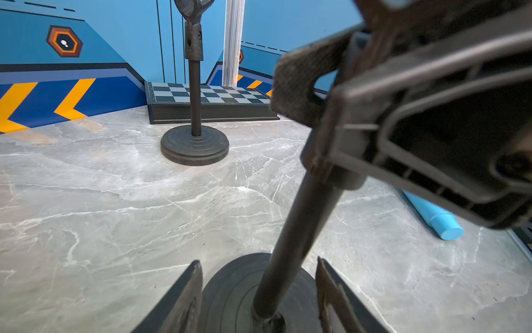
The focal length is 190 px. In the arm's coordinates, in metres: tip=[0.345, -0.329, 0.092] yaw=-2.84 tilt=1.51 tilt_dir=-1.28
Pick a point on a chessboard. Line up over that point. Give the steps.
Chessboard: pixel (228, 104)
Where the gripper would land: (245, 322)
Error right in the picture ≈ -0.070 m
Error up in the picture ≈ 0.380 m
Picture right, in the arm's axes = (cos(yaw), sin(yaw)) = (cos(-2.84), sin(-2.84)) = (-0.955, -0.297)
Picture up, in the arm's axes = (-sin(yaw), cos(yaw)) = (0.297, -0.955)
Move = error right × picture right + error up × picture up = -0.070 × (-0.955, -0.297) + 0.380 × (0.297, -0.955) = (0.180, -0.342) m
Target = tip + move = (0.345, -0.329) + (0.180, -0.342) = (0.525, -0.671) m
Length of the move = √(0.180² + (-0.342)²) = 0.386 m
Lined up already (within 0.02 m)? 0.386 ≥ 0.02, so no
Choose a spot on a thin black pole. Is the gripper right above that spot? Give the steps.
Thin black pole: pixel (194, 86)
Where the gripper would land: (245, 322)
Error right in the picture ≈ -0.105 m
Error up in the picture ≈ 0.241 m
Picture right, in the arm's axes = (cos(yaw), sin(yaw)) = (cos(-2.84), sin(-2.84)) = (-0.955, -0.297)
Picture up, in the arm's axes = (-sin(yaw), cos(yaw)) = (0.297, -0.955)
Move = error right × picture right + error up × picture up = -0.105 × (-0.955, -0.297) + 0.241 × (0.297, -0.955) = (0.172, -0.199) m
Target = tip + move = (0.345, -0.329) + (0.172, -0.199) = (0.517, -0.528) m
Length of the move = √(0.172² + (-0.199)²) = 0.263 m
Lined up (within 0.02 m)? 0.263 ≥ 0.02, so no
